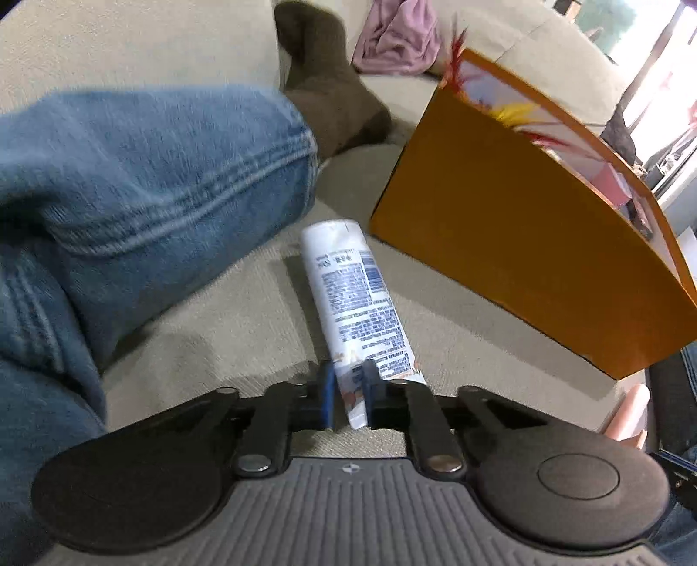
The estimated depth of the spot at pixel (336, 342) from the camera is 13.6 centimetres.
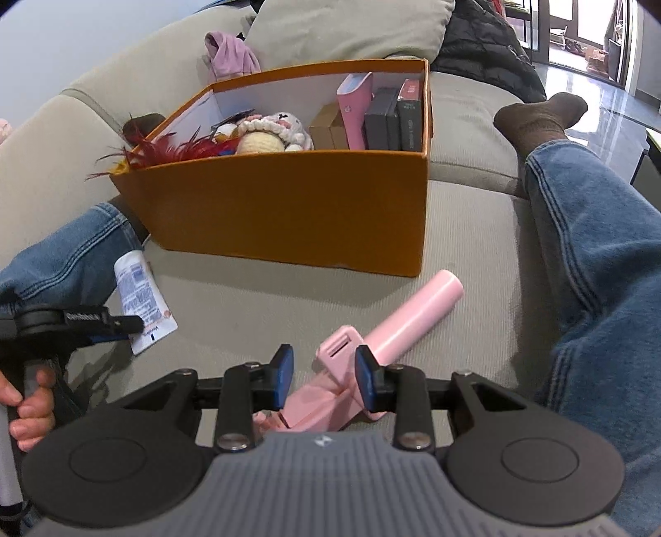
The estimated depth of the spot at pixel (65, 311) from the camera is 17.8 centimetres.
